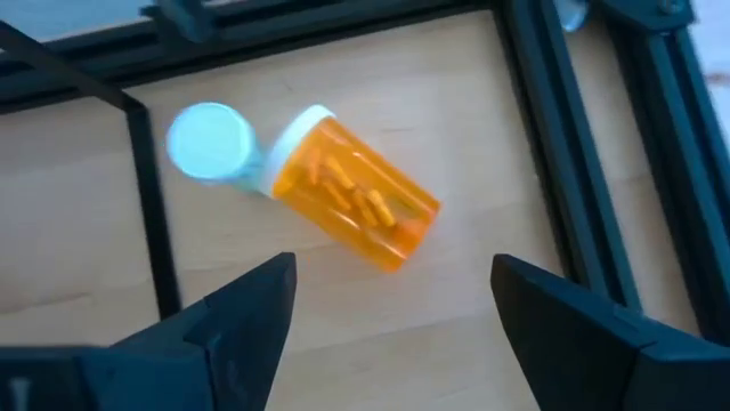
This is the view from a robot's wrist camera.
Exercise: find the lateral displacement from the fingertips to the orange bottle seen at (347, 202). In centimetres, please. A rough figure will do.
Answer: 2 cm to the left, more or less.
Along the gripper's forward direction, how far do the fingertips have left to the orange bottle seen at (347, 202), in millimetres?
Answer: About 60 mm.
